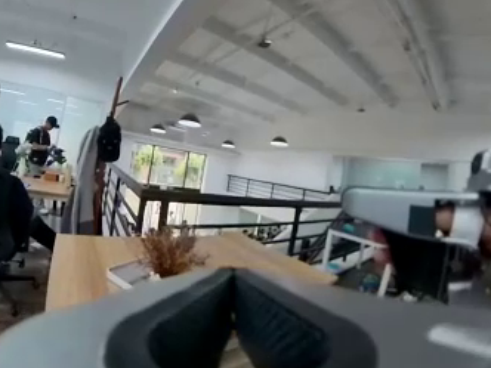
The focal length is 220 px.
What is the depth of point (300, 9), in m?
2.72
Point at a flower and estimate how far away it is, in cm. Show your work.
Pixel: (172, 250)
Opposite edges: (147, 260), (196, 238)
Span in pixels = sqrt((196 - 147)^2 + (260 - 238)^2) = 54 px
Actual span ≈ 16.4 cm
Depth = focal length * actual span / span in pixels = 220 * 16.4 / 54 = 66.8 cm
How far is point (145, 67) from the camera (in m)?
2.20
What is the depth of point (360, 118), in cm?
598.7
